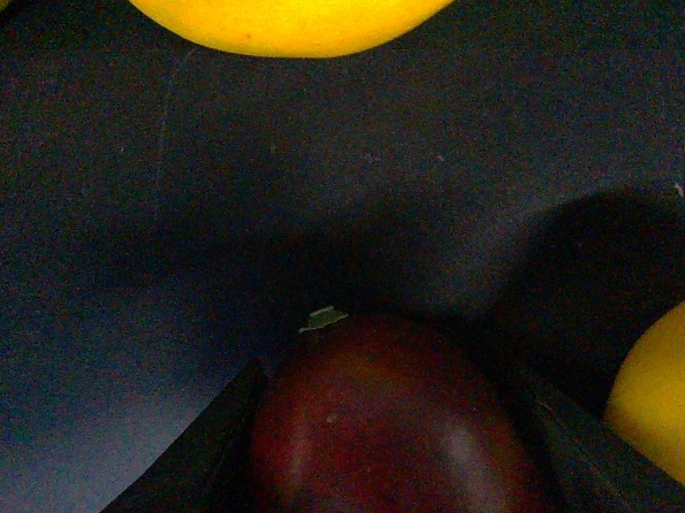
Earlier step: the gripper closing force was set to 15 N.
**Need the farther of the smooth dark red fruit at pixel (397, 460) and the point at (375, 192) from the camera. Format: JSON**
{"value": "point at (375, 192)"}

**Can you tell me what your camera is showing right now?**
A dark red, rounded object sits between two dark gripper fingers on a dark surface, with parts of smooth yellow objects at the top and right edges.

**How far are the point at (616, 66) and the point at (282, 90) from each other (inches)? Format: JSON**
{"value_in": 3.1}

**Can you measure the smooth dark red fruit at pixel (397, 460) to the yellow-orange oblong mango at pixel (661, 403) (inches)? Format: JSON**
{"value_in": 1.8}

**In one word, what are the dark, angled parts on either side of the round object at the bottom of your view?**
Fingers

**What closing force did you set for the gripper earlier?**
15 N

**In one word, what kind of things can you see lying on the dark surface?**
Fruit

